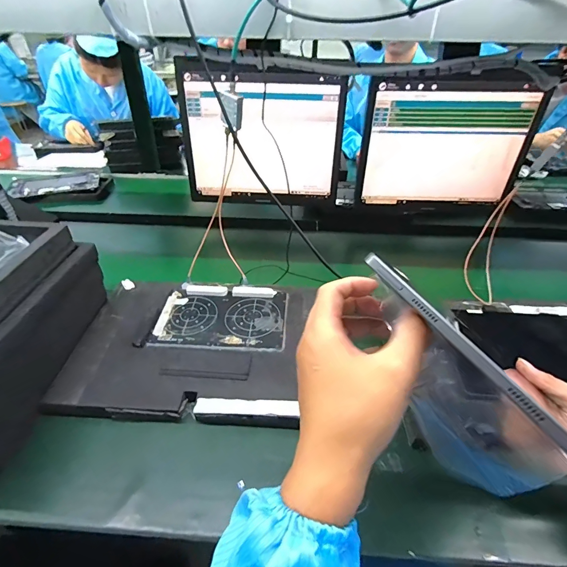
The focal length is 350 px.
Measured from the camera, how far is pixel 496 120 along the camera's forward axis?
74.5cm

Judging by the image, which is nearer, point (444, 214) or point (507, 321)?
point (507, 321)

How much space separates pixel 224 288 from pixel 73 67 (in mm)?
1364

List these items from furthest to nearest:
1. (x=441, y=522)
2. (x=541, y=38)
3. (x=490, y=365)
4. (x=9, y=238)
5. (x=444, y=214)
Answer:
(x=444, y=214) > (x=9, y=238) > (x=541, y=38) > (x=441, y=522) > (x=490, y=365)

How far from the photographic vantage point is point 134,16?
43.0 centimetres

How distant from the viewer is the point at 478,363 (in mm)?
192

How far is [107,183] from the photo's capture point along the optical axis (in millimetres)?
1096

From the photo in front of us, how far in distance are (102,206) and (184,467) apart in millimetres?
816

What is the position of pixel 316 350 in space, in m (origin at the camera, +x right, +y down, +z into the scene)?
(0.022, 0.045, 0.238)

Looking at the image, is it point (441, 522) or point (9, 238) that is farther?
point (9, 238)

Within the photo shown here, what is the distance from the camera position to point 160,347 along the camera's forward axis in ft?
1.75

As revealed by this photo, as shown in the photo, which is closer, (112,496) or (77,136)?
(112,496)

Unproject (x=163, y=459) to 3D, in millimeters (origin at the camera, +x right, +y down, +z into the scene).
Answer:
(-147, 216, 433)

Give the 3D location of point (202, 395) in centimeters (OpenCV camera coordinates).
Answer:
(-10.8, 14.9, 47.1)

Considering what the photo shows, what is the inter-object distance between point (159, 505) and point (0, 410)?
8.50 inches

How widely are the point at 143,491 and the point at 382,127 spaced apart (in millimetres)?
776

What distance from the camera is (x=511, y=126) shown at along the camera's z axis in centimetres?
75.1

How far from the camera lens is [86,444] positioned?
44.4cm

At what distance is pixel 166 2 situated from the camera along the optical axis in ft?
1.39

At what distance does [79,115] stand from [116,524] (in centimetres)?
159.1

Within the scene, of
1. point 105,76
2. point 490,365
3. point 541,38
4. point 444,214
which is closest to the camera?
point 490,365

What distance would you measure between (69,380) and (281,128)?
67.3 cm

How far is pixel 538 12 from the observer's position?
1.332 ft
